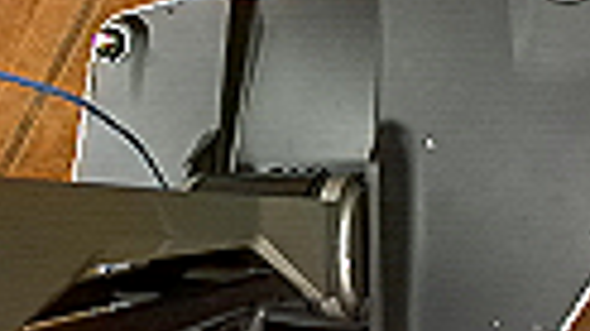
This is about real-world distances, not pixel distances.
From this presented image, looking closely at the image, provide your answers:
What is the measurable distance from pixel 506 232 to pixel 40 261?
340 millimetres

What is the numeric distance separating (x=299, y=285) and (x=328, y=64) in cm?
28.3

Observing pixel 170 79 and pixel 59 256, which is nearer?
pixel 59 256

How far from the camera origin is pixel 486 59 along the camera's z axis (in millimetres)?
390

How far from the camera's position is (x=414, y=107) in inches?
16.11

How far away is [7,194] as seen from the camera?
0.152m

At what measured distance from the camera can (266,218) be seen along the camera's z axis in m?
0.273

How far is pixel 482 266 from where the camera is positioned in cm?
36.6

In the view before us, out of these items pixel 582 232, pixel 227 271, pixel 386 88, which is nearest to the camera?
pixel 227 271

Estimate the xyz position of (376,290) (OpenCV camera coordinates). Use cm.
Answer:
(7.0, 10.6, 36.7)

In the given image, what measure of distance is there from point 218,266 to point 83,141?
0.396 m

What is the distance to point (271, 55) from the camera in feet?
1.762

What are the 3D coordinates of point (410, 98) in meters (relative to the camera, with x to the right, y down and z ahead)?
(0.112, -0.066, 0.413)

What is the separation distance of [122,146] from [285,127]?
0.220 m

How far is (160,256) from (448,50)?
1.077 feet

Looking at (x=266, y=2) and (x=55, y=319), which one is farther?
(x=266, y=2)

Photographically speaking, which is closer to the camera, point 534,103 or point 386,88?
point 534,103

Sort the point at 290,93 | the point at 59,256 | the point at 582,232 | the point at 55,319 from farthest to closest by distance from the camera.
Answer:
the point at 290,93
the point at 582,232
the point at 55,319
the point at 59,256

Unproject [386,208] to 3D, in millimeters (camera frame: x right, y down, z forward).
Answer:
(85, 40, 401)

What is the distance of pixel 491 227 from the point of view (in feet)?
1.209

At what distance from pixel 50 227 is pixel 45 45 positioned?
3.090 feet

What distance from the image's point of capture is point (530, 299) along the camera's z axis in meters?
0.350

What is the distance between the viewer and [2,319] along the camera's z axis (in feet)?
0.489
